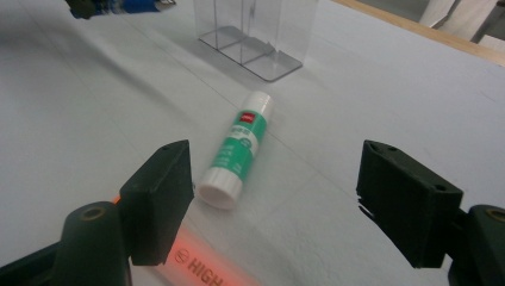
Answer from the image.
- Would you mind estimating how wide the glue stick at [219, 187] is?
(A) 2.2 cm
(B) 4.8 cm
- A
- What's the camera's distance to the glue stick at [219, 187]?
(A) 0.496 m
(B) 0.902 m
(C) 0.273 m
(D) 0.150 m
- D
